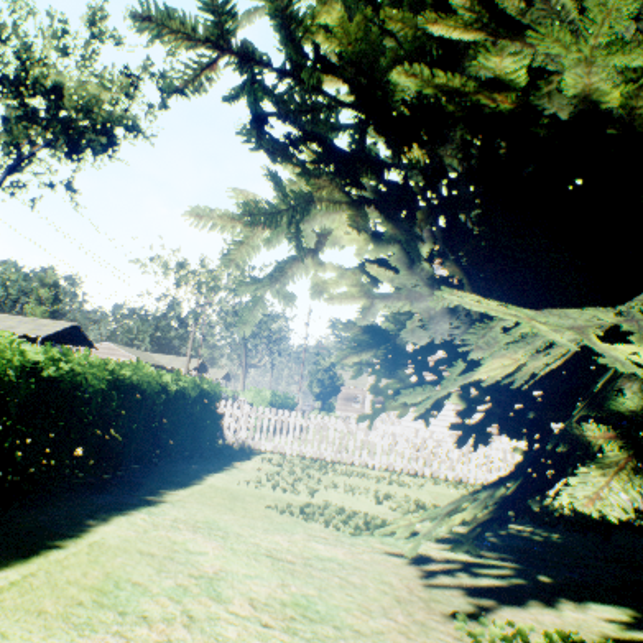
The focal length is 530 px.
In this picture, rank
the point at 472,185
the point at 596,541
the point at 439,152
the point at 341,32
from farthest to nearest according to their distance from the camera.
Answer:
the point at 596,541, the point at 472,185, the point at 439,152, the point at 341,32

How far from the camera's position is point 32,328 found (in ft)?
165

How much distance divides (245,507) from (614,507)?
602cm

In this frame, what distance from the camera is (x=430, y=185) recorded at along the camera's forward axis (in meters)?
4.10

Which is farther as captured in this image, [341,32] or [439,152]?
[439,152]

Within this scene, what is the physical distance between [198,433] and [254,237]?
23.5ft

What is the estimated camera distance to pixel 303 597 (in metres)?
4.24

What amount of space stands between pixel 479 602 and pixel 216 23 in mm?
5118

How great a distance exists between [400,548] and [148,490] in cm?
358

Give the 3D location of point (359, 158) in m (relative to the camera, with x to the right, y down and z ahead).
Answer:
(0.25, -1.17, 3.93)

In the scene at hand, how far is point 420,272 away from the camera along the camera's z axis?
5.18 meters

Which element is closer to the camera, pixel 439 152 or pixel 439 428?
pixel 439 152

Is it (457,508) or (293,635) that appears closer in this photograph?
(293,635)

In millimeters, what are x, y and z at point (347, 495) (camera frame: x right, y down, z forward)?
(430, 3227, 9700)

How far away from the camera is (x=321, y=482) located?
35.6 ft

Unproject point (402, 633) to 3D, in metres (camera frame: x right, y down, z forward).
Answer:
(0.57, 2.30, 3.88)

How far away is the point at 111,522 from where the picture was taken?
17.8 ft

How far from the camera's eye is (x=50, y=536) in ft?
15.1

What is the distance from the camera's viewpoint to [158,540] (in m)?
5.08

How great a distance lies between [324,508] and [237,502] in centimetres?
134

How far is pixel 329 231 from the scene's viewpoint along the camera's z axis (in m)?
5.46

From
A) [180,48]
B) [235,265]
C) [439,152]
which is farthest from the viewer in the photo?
[235,265]

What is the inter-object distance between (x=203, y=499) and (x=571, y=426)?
6.02m
